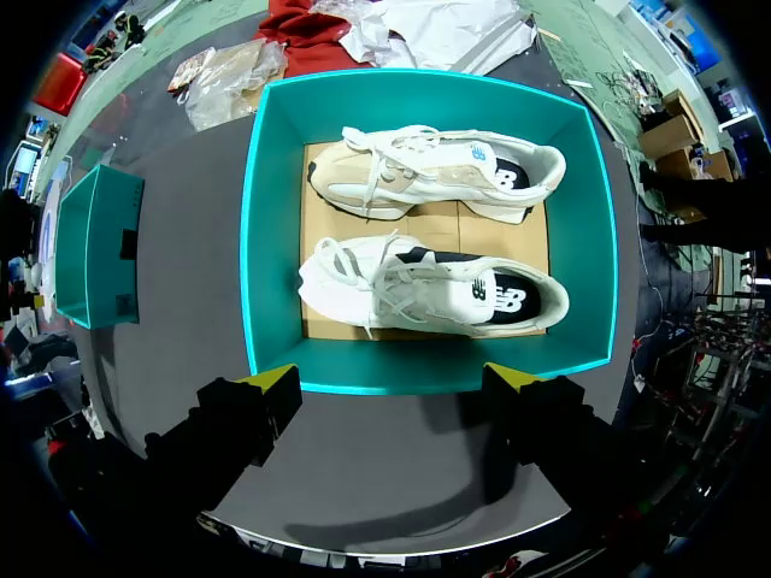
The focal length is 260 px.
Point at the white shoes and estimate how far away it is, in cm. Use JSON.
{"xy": [434, 288], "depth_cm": 23.1}
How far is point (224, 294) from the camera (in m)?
0.33
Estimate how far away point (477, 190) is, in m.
0.23
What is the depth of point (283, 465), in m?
0.34
